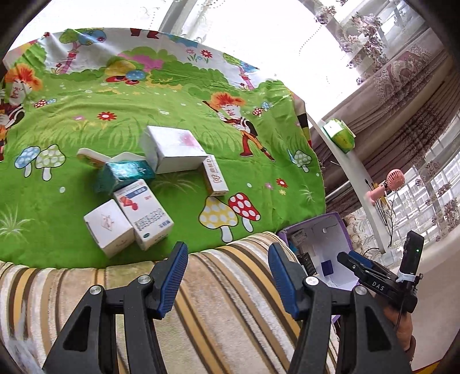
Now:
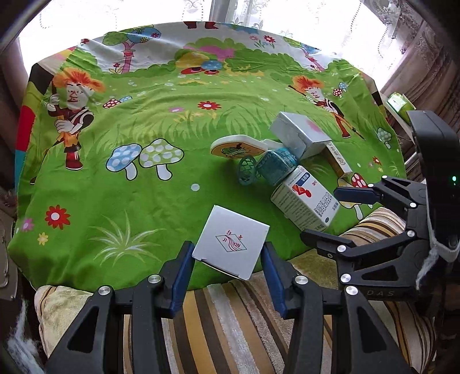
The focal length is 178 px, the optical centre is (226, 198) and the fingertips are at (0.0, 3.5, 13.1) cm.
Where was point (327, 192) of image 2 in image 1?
[160, 209]
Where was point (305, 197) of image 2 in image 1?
[129, 209]
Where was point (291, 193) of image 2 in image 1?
[118, 204]
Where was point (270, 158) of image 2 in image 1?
[106, 170]
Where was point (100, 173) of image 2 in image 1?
[9, 168]
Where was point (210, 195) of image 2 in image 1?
[69, 197]
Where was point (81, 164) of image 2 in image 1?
[3, 158]
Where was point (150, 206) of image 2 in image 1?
[31, 200]
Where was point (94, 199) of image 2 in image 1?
[2, 188]
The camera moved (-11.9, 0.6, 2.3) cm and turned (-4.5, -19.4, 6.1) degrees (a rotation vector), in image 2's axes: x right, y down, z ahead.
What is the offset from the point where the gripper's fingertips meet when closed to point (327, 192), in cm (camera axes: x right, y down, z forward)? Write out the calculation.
Match in image 1: (160, 209)
Lens distortion: too large to triangulate
Estimated depth ~ 17.7 cm
Right of the camera ~ 11.3 cm
Down from the camera ~ -0.7 cm
Offset = (right, down, depth) - fingertips = (11.3, -0.7, 17.7) - (0.0, 3.5, 13.1) = (11.3, -4.2, 4.6) cm
Is that point where the fingertips would close? no
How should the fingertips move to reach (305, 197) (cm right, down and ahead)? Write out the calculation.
Match in image 1: (129, 209)
Lens distortion: too large to triangulate
Estimated depth ~ 16.9 cm
Right of the camera ~ 8.0 cm
Down from the camera ~ -0.2 cm
Offset = (right, down, depth) - fingertips = (8.0, -0.2, 16.9) - (0.0, 3.5, 13.1) = (8.0, -3.7, 3.8) cm
Is that point where the fingertips would close? no
